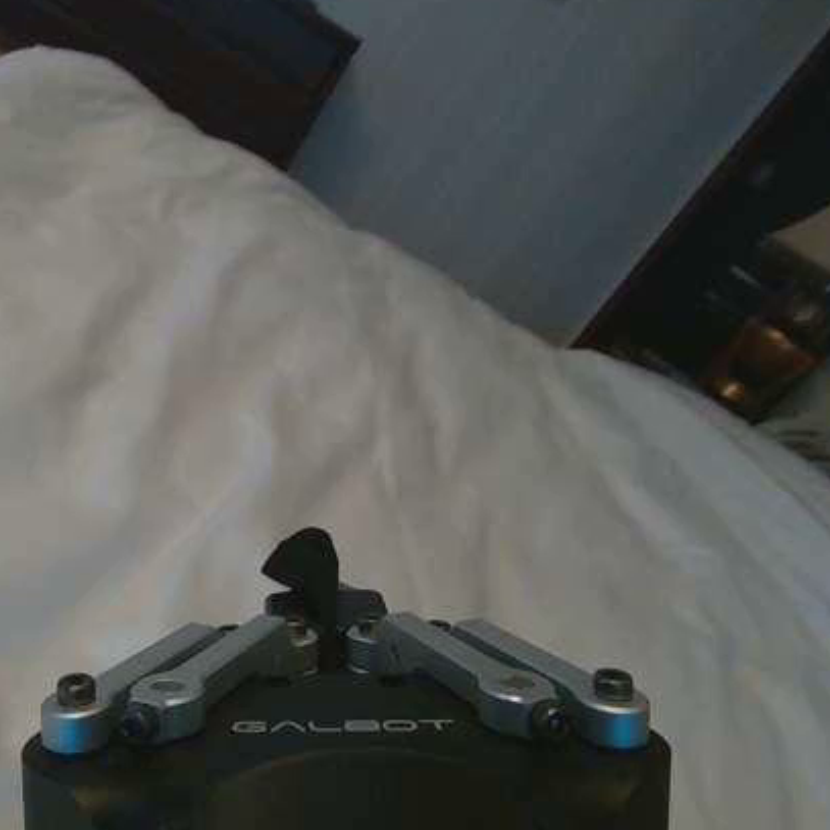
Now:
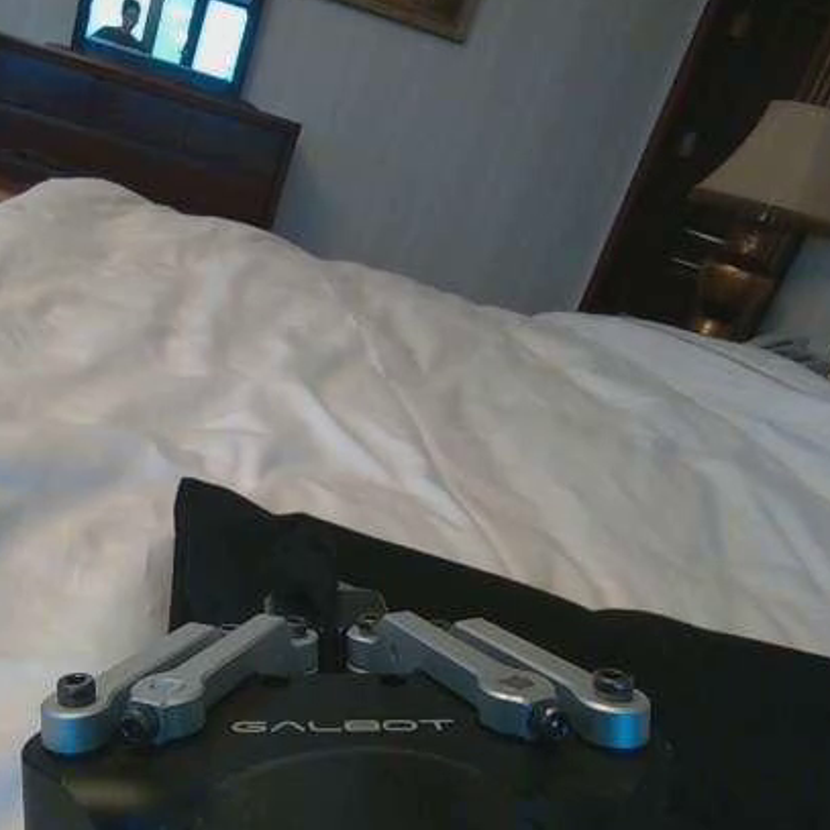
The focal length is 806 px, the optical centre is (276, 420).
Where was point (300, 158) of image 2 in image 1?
[350, 79]
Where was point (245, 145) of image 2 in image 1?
[293, 48]
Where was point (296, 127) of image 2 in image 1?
[355, 42]
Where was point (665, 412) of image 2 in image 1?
[722, 578]
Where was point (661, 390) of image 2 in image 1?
[713, 527]
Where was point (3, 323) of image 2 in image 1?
out of view
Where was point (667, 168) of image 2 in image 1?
[733, 195]
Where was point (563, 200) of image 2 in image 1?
[614, 200]
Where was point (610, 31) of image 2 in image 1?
[721, 27]
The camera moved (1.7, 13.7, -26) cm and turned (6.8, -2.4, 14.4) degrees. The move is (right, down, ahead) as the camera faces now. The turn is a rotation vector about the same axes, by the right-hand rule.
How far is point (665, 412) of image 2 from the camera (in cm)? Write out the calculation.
In image 1: (722, 578)
Lens distortion: small
With the camera's turn undone = (722, 578) rotated by (-6.8, 2.4, -14.4) degrees = (817, 557)
Disparity in x = 817 − 665 = 152 px
Pixels from centre = 817 − 276 = 541 px
Depth = (focal length × move right − pixels from centre × move ahead) ÷ disparity = (806 × 1.7 − 541 × (-26)) ÷ 152 = (1370.2 − (-14066)) ÷ 152 = 15436.2 ÷ 152 = 101.6 cm
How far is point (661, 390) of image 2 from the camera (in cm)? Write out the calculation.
In image 1: (713, 527)
Lens distortion: small
With the camera's turn undone = (713, 527) rotated by (-6.8, 2.4, -14.4) degrees = (790, 507)
Disparity in x = 790 − 661 = 129 px
Pixels from centre = 790 − 276 = 514 px
Depth = (focal length × move right − pixels from centre × move ahead) ÷ disparity = (806 × 1.7 − 514 × (-26)) ÷ 129 = (1370.2 − (-13364)) ÷ 129 = 14734.2 ÷ 129 = 114.2 cm
